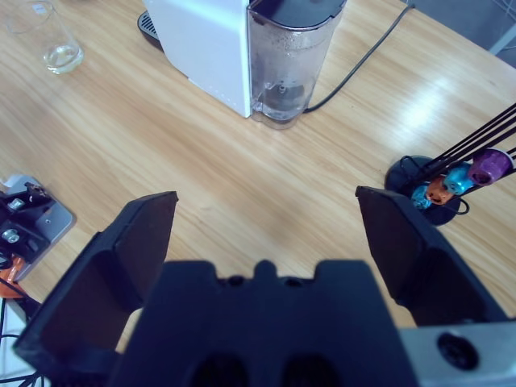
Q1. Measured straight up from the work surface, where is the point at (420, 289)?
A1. ~9.8 in.

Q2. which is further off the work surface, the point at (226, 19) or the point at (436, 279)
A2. The point at (436, 279).

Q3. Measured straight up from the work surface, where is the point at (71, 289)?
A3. ~10.5 in.

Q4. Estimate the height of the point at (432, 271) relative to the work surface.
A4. ~10.1 in.

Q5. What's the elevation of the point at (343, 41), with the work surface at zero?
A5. ~0.0 in.

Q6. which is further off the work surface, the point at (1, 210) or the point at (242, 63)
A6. The point at (242, 63).

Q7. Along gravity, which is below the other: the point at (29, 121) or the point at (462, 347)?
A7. The point at (29, 121).

